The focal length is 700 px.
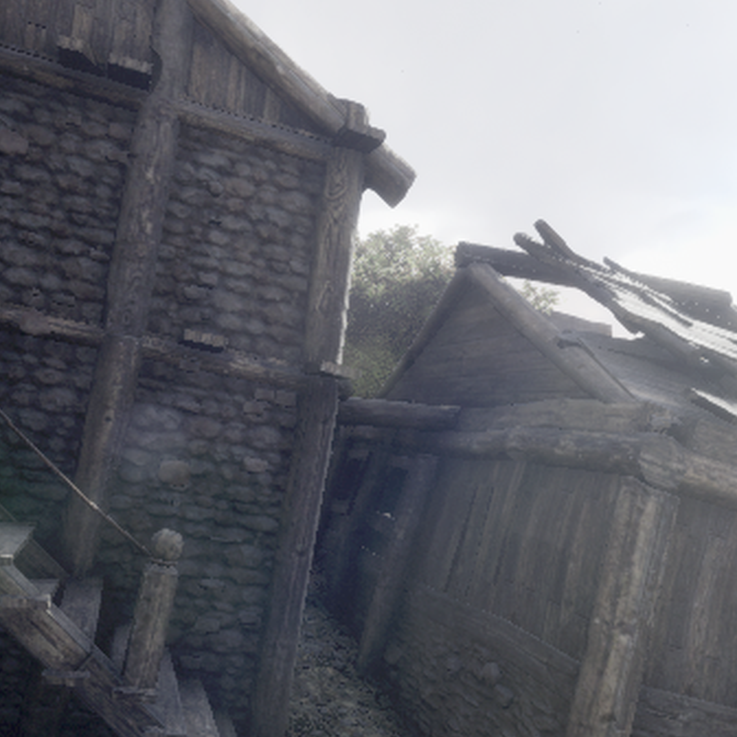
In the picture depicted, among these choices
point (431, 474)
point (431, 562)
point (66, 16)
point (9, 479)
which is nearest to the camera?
point (9, 479)

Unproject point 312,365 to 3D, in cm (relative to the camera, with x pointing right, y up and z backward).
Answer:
(-71, 2, -834)

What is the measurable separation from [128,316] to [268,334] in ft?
5.61

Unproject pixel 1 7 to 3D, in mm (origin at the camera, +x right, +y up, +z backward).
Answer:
(-4224, 4115, -7730)

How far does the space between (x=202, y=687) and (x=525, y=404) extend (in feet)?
18.6

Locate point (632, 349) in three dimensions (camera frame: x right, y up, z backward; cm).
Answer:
(347, 22, -1004)

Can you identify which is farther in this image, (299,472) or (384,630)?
(384,630)

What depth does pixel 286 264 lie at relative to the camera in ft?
28.7

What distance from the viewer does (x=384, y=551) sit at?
1267cm

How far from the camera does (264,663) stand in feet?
26.9

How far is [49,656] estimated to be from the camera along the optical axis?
5371 mm

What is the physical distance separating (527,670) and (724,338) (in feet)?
18.0

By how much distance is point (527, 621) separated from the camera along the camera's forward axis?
849 centimetres

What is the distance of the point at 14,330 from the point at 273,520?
12.3 ft

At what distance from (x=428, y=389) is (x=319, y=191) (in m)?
5.46

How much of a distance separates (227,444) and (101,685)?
10.6ft

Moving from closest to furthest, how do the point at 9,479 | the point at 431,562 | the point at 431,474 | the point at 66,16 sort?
the point at 9,479, the point at 66,16, the point at 431,562, the point at 431,474

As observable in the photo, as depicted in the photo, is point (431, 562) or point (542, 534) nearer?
point (542, 534)

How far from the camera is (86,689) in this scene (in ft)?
18.0

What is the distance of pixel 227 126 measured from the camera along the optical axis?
850 cm

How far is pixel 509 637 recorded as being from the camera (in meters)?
8.62

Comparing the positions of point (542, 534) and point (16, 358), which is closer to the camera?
point (16, 358)

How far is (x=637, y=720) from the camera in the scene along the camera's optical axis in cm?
738
